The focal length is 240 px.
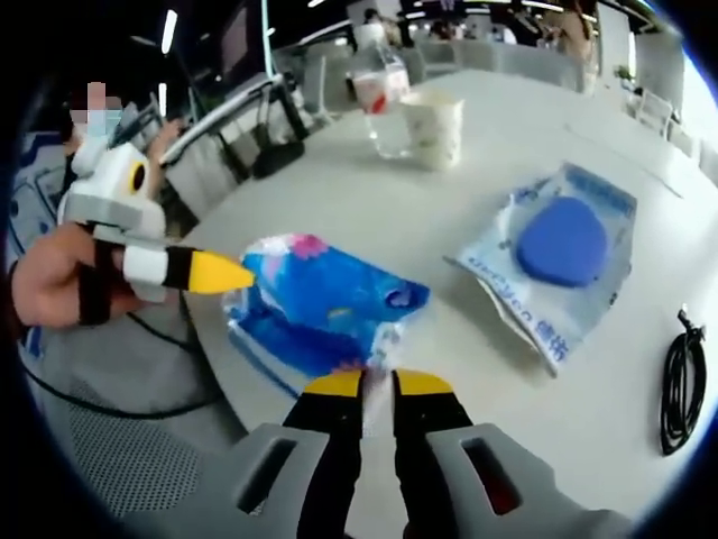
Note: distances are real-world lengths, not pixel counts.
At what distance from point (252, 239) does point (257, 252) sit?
0.097 metres

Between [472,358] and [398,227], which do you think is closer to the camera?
[472,358]

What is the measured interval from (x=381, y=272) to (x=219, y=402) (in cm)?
17.6

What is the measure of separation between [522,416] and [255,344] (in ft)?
0.620

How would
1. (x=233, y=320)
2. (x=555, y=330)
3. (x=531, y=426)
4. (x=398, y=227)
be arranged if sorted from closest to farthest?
1. (x=531, y=426)
2. (x=555, y=330)
3. (x=233, y=320)
4. (x=398, y=227)

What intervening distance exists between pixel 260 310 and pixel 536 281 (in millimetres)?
199

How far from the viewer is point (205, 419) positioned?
13.5 cm

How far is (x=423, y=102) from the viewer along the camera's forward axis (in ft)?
0.712

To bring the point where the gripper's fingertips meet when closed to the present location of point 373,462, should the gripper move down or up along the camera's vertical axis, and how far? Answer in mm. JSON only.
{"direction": "down", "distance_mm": 55}

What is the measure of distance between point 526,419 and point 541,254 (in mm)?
111

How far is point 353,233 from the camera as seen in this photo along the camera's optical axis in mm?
210

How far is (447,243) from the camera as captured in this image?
17.8cm

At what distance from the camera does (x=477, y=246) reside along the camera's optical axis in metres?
0.156

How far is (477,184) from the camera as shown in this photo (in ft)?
0.696

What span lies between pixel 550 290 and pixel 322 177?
0.908 ft

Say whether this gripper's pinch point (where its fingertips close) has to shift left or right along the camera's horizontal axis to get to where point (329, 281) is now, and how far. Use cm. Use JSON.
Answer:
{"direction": "left", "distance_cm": 4.0}

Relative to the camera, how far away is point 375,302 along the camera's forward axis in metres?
0.153

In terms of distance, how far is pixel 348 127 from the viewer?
399 millimetres

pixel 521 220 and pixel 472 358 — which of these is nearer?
pixel 472 358

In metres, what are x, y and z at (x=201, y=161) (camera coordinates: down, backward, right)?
(-0.669, -1.161, -1.093)

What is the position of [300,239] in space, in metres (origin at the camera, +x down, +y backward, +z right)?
(-0.020, -0.191, -0.057)

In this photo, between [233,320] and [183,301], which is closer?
[233,320]

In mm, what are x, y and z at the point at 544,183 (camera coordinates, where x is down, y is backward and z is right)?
(-80, -181, 175)

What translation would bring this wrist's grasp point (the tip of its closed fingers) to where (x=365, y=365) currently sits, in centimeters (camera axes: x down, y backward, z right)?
(-0.3, 1.2, -1.3)

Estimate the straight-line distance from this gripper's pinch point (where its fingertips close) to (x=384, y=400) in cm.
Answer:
2.4

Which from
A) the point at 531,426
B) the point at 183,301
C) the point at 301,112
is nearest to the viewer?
the point at 531,426

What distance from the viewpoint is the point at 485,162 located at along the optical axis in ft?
0.767
